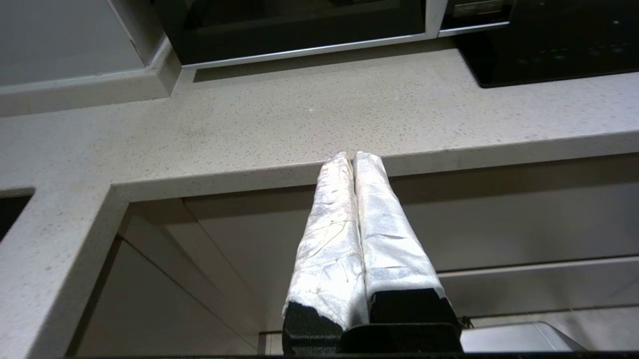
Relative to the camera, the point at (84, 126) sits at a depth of 47.4 centimetres.
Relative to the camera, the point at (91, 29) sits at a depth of 42.2 centimetres.
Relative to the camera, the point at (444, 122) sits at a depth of 39.3 centimetres.
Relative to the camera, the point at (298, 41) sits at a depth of 46.3 centimetres.
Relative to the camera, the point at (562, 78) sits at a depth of 41.6 centimetres.
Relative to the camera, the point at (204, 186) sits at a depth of 40.1 centimetres.
